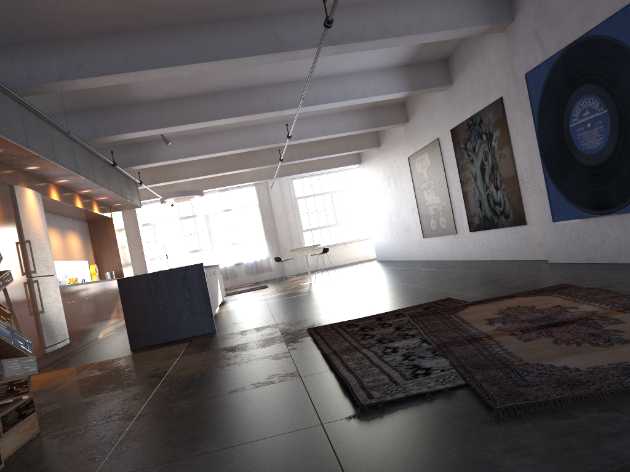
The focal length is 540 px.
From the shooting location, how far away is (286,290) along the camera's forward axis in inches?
514

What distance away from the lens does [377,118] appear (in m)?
13.3

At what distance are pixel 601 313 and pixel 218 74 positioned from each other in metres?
7.22

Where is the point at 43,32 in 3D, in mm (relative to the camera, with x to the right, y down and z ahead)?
(-3463, -2539, 6409)

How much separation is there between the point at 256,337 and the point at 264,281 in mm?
14034

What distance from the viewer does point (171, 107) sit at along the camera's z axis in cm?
969

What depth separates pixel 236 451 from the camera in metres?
2.54

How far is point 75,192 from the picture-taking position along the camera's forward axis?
10.0 meters

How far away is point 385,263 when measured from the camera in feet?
54.4

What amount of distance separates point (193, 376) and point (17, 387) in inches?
53.9

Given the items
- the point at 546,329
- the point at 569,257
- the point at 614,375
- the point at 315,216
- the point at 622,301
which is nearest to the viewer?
the point at 614,375

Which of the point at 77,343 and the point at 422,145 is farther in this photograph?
the point at 422,145

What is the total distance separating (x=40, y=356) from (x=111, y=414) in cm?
417

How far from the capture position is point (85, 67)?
6.73 metres

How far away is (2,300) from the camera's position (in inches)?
247

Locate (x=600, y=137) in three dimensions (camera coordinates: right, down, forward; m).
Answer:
(3.05, -1.29, 6.35)

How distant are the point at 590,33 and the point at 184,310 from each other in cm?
606

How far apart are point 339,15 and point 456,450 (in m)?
6.49

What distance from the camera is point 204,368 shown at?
484 cm

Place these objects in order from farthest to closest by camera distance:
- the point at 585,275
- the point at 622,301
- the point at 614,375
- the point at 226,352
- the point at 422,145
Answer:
the point at 422,145 > the point at 585,275 > the point at 226,352 > the point at 622,301 > the point at 614,375

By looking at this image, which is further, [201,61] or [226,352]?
[201,61]

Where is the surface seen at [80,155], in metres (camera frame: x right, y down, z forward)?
(-4.24, -1.51, 8.95)

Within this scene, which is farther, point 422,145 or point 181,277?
point 422,145
